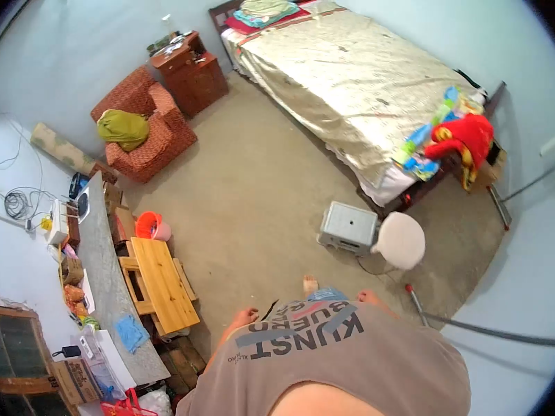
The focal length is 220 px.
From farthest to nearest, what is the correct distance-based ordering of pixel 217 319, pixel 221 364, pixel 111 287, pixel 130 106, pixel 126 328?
1. pixel 130 106
2. pixel 217 319
3. pixel 111 287
4. pixel 126 328
5. pixel 221 364

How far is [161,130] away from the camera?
164.6 centimetres

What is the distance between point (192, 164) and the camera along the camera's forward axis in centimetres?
190.1

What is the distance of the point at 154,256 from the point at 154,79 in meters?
1.639

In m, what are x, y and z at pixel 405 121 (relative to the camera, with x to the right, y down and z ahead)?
(0.691, -0.466, 0.938)

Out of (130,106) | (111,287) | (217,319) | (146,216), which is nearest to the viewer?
(111,287)

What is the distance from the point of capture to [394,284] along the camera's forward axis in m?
1.325

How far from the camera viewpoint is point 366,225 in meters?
1.187

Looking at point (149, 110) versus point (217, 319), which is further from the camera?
point (149, 110)

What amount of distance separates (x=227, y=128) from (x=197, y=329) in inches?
70.10

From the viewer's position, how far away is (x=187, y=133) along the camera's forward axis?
1.790 metres

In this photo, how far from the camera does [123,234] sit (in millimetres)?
1245

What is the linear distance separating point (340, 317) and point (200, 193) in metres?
1.726

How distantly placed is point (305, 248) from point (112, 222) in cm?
154.4

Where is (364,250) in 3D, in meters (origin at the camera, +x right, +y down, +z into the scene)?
(0.593, 0.289, 1.350)

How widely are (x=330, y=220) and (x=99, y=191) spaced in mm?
1646

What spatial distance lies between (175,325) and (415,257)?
142.9 centimetres

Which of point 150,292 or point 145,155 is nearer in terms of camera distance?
point 150,292

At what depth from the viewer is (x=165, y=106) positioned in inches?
58.27

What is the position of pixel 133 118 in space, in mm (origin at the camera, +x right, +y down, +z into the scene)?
(-1328, -836, 1528)

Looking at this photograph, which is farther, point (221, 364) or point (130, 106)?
point (130, 106)

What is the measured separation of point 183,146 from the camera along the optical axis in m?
1.844

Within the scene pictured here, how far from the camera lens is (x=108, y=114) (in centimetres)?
138.5
